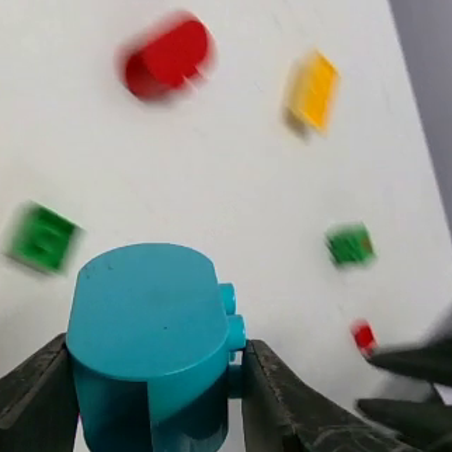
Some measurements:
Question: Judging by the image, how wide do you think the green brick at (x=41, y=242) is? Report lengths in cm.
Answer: around 3.4 cm

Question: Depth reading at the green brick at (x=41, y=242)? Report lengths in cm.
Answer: around 32.6 cm

